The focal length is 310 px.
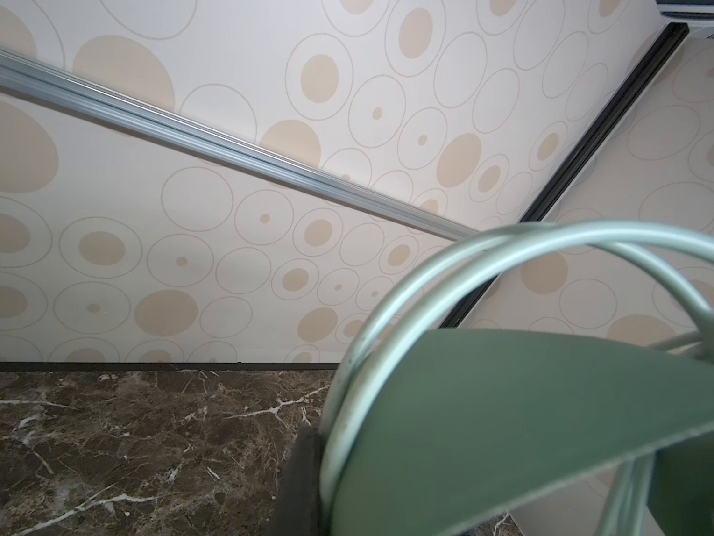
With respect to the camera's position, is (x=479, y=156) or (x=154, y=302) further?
(x=479, y=156)

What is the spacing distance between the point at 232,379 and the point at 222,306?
0.483ft

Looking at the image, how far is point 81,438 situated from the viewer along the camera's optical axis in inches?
16.58

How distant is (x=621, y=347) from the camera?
0.082 metres

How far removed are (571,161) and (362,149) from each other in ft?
1.821

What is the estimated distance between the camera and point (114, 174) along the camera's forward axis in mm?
396

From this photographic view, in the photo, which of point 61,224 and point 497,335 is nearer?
point 497,335

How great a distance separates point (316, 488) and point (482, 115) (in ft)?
2.213

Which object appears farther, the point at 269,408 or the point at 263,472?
the point at 269,408

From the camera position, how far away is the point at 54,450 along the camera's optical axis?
0.395 meters

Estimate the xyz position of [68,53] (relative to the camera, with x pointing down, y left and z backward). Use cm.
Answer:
(-22.1, 31.8, -31.3)

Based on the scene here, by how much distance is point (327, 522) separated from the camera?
6.5 cm

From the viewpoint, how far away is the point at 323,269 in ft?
2.195

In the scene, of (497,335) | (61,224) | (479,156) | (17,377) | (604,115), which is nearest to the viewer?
(497,335)

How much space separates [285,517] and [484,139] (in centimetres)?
70.6

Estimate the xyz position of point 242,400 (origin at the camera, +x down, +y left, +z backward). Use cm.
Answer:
(24.5, 23.0, -60.5)

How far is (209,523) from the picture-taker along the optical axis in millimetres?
431

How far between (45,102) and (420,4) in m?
0.496

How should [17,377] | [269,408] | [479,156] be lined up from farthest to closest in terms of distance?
[479,156] > [269,408] > [17,377]

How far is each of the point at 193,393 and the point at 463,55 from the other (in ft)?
2.378

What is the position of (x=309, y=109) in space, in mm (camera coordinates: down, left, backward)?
(-223, 73, -466)

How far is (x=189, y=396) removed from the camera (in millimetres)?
553

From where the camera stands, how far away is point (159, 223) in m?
0.459
